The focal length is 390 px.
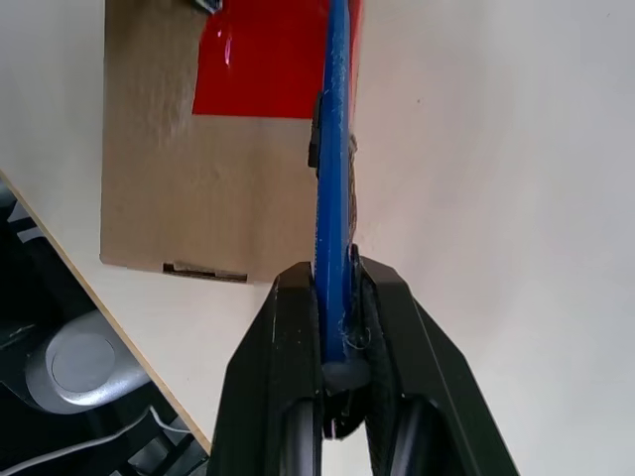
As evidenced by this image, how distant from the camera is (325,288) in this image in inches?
3.00

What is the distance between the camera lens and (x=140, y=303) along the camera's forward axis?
9.08 inches

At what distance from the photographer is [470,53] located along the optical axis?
0.604 ft

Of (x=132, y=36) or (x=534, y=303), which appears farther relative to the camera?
(x=534, y=303)

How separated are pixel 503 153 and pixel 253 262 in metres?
0.13

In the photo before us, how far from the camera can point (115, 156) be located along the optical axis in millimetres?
150

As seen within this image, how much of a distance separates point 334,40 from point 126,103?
0.09 m

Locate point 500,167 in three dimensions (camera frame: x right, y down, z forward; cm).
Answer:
(9.2, -3.4, 18.9)

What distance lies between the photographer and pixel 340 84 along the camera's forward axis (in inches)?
3.60

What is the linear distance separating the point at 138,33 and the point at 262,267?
9.8 centimetres

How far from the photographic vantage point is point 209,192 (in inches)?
5.73

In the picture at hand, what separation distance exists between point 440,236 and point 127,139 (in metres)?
0.15

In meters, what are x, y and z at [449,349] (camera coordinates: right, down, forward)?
(0.023, 0.019, 0.066)

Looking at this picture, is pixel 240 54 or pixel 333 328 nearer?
pixel 333 328

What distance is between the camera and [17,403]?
348 mm

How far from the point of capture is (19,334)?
1.079 ft

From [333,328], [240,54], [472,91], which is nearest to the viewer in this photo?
[333,328]

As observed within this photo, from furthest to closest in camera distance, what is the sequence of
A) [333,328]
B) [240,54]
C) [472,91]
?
[472,91]
[240,54]
[333,328]

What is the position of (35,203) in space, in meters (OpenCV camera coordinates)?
(-0.165, -0.020, 0.232)

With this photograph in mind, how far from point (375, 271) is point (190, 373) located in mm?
184

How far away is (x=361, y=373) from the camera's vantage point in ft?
0.22

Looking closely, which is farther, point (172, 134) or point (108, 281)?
point (108, 281)

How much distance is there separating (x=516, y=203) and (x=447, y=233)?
0.04 metres
